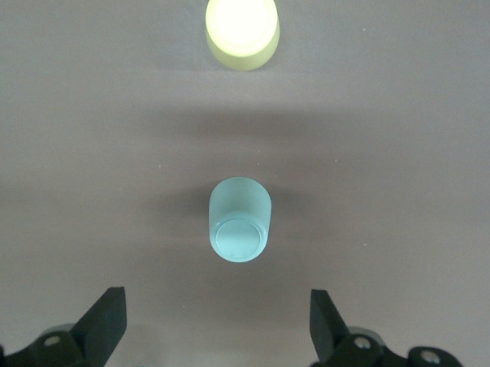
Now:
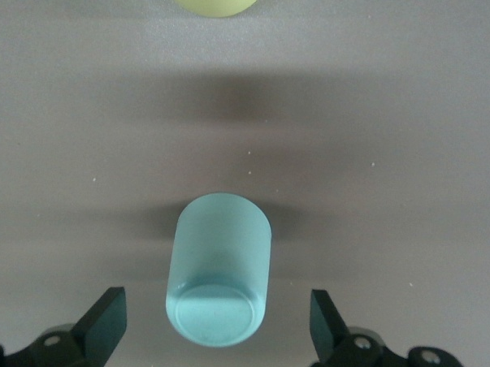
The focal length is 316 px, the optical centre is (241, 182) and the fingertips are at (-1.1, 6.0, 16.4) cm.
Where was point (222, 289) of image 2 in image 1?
[243, 223]
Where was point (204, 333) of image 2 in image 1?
[231, 252]
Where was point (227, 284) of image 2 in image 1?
[245, 219]
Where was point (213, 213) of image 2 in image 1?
[235, 188]
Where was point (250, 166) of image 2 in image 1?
[262, 163]
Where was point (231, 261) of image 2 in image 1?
[248, 210]
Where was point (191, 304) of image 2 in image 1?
[223, 234]
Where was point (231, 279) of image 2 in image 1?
[248, 217]
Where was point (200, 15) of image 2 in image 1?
[232, 69]
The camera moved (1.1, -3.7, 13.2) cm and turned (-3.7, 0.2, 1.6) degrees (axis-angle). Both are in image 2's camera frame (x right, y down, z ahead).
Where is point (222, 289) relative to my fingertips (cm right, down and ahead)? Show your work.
Match in image 1: (243, 223)
Lens distortion: small
Without the rotation = (243, 223) rotated by (3.7, -0.2, -1.6) degrees = (243, 202)
Shift in y = 202 - 289 = -87 px
Pixels from centre = 202 - 182 = 20 px
Depth = (focal length × move down - pixels from centre × move ahead) / shift = (316 × (-3.7) - 20 × 13.2) / (-87) = (-1169.2 - 264) / (-87) = -1433.2 / (-87) = 16.5 cm
Right of the camera = (x - centre x) × depth / focal length = (222 - 241) × 16.5 / 316 = -1.0 cm
Down from the camera = (y - centre y) × depth / focal length = (289 - 182) × 16.5 / 316 = 5.6 cm
From the fingertips = (right, down, depth) - fingertips = (-1.0, 5.6, 16.5) - (-1.1, 6.0, 16.4) = (0.1, -0.4, 0.1) cm
Would closing now pinch that exact spot? yes
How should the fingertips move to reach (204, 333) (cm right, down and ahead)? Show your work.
Match in image 1: (231, 252)
Lens distortion: small
Without the rotation = (231, 252) rotated by (3.7, -0.2, -1.6) degrees = (232, 231)
Shift in y = 231 - 333 = -102 px
Pixels from centre = 231 - 182 = 49 px
Depth = (focal length × move down - pixels from centre × move ahead) / shift = (316 × (-3.7) - 49 × 13.2) / (-102) = (-1169.2 - 646.8) / (-102) = -1816 / (-102) = 17.8 cm
Right of the camera = (x - centre x) × depth / focal length = (204 - 241) × 17.8 / 316 = -2.1 cm
Down from the camera = (y - centre y) × depth / focal length = (333 - 182) × 17.8 / 316 = 8.5 cm
From the fingertips = (right, down, depth) - fingertips = (-2.1, 8.5, 17.8) - (-1.1, 6.0, 16.4) = (-1.0, 2.5, 1.4) cm
Would closing now pinch that exact spot? no
